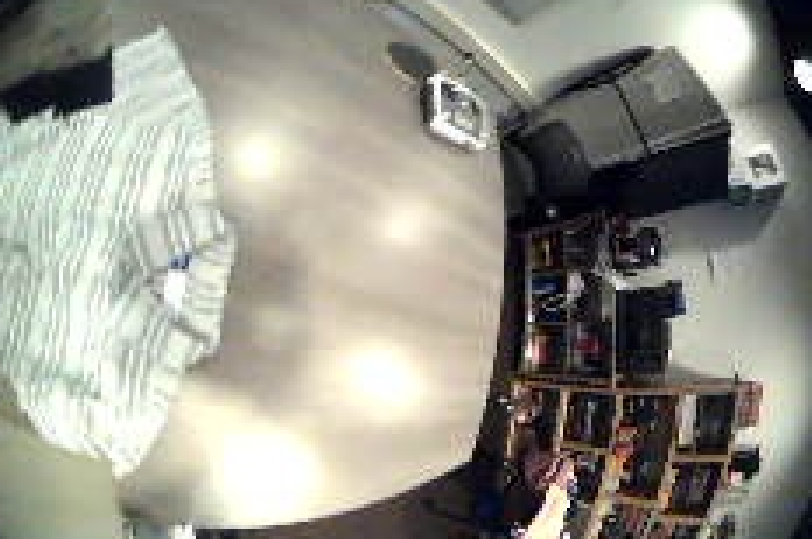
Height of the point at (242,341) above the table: 0.0 centimeters.
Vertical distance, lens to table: 34.3 centimeters.
